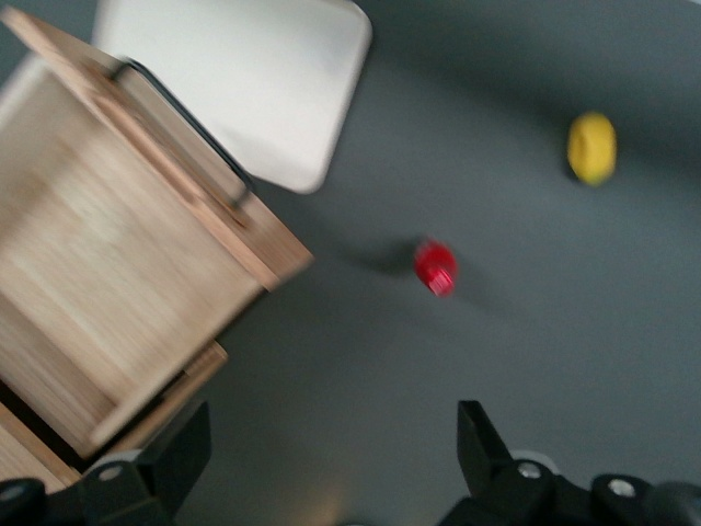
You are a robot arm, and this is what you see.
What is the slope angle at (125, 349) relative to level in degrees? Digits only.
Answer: 5
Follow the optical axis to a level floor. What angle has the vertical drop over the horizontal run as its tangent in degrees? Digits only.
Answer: 77
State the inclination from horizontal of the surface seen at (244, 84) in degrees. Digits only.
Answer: 1
